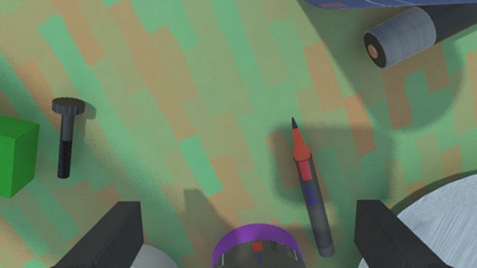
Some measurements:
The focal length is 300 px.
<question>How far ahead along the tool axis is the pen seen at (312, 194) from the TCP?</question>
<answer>5.1 cm.</answer>
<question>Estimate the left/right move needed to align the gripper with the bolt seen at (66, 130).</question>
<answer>Maybe 9.2 cm to the left.</answer>
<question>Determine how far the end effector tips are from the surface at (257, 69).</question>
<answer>Around 7.7 cm to the surface at (257, 69).</answer>
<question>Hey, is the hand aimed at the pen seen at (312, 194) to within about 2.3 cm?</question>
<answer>No.</answer>
